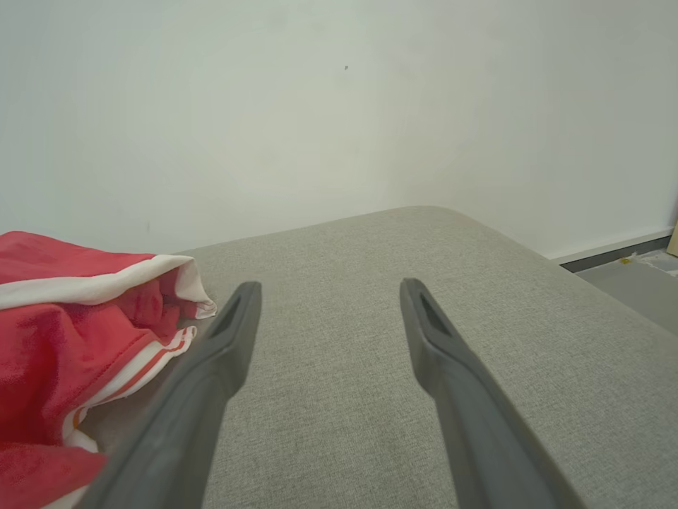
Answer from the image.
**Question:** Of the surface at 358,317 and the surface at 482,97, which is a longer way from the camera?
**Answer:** My answer is the surface at 482,97.

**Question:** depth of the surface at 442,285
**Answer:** Somewhere near 0.333 meters.

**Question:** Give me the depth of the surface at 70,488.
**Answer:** Roughly 0.156 meters.

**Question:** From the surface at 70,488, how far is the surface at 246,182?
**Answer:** Somewhere around 0.552 meters.

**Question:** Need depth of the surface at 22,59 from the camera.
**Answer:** Depth: 0.505 meters.

